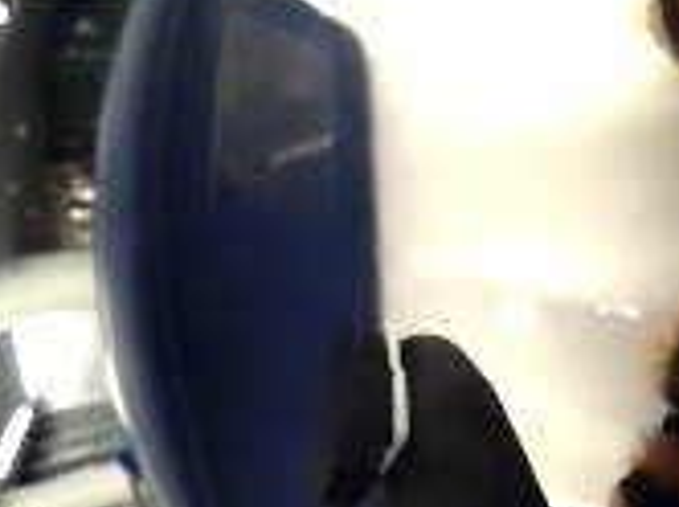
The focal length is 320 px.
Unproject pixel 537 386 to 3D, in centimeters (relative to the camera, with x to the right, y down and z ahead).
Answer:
(7.3, 4.7, 9.6)

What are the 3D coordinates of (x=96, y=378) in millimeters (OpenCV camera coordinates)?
(-4026, 1939, 4114)

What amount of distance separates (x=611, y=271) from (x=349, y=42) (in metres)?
0.149

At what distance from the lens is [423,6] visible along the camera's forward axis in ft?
0.403

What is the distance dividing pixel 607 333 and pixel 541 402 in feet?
0.117

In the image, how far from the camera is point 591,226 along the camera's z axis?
0.084 metres

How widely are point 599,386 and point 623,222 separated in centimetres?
5.4

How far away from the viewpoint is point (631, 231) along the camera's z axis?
0.075 m

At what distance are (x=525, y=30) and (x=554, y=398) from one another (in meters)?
0.136

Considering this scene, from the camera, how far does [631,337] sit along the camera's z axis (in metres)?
0.073

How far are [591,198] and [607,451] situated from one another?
0.289ft

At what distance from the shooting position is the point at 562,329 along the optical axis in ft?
0.297

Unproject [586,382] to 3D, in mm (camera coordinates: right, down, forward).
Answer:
(84, 41, 83)

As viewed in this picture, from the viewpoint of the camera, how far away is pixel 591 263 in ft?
0.276

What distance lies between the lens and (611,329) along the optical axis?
7.8 cm

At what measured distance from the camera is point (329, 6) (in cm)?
16.7

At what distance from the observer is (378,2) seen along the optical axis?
14.1 cm

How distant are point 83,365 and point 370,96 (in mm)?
5937
